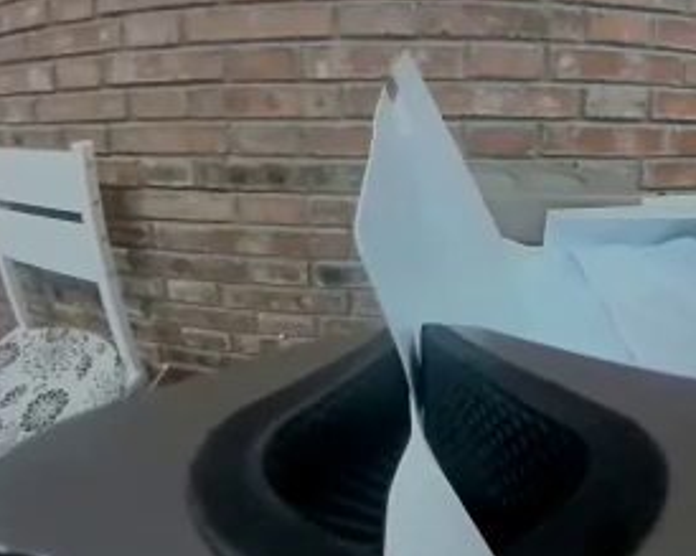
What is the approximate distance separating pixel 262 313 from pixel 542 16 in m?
0.706

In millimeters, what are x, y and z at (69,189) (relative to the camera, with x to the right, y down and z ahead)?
(-482, -118, 598)

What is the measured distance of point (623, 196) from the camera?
1.262ft

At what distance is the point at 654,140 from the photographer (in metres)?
0.472

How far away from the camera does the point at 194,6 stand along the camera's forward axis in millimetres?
472

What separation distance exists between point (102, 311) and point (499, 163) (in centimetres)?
86.3

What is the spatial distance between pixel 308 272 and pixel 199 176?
24.8 cm

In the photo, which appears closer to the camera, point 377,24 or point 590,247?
point 590,247

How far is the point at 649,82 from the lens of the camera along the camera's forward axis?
0.421 metres

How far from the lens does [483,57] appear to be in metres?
0.448

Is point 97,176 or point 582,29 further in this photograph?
point 97,176

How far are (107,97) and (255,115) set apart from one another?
0.927 ft

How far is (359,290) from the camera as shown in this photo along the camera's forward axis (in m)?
0.701

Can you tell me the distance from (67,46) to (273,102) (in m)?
0.414

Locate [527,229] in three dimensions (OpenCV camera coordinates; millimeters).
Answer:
(207, -47, 417)

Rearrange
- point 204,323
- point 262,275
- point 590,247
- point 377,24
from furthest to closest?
point 204,323 → point 262,275 → point 377,24 → point 590,247

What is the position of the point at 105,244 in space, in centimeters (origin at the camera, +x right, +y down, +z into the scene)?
(-42.5, -3.4, 64.8)

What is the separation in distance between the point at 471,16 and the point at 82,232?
28.77 inches

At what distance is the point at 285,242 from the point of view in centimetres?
66.8

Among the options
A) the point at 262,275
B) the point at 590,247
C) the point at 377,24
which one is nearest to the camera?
the point at 590,247

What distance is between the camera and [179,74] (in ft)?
1.748

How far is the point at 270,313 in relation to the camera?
763 mm

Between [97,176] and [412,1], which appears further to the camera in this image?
[97,176]
